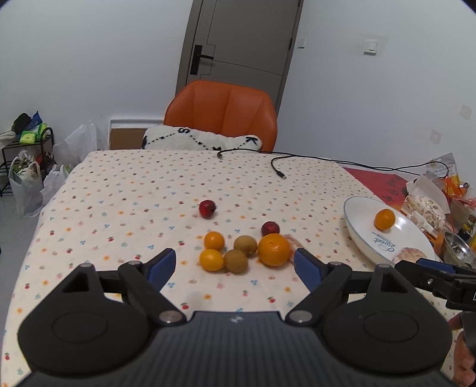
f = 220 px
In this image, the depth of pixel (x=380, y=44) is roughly 826 millimeters.
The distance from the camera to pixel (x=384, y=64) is 840 millimeters.
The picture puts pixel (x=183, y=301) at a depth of 191 millimeters.
